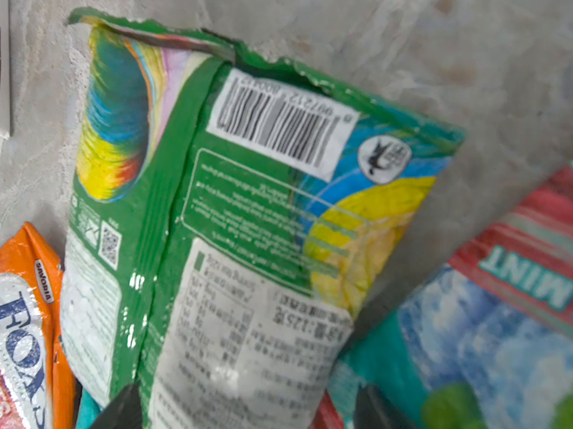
Operator: If the photo were rotated 180 degrees, which side of the green packet at (241, 222) would the orange packet at (6, 357) be on, left or right?
Robot: right
Operator: If a robot told to pick up whichever of the green packet at (241, 222) or the orange packet at (6, 357) is on the left grabbed the wrong one, which did it grab?
Robot: the green packet
Operator: Ranking the objects by how close they appear to the image's bottom edge, closest first, does the orange packet at (6, 357) rank above the green packet at (241, 222)?
Robot: yes
